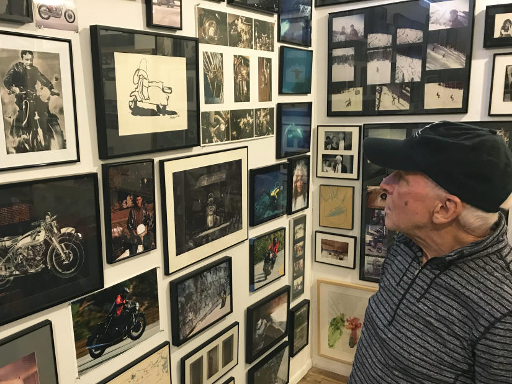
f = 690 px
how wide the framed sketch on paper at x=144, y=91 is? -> 0.4 m
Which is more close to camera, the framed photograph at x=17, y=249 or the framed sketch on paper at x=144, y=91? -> The framed photograph
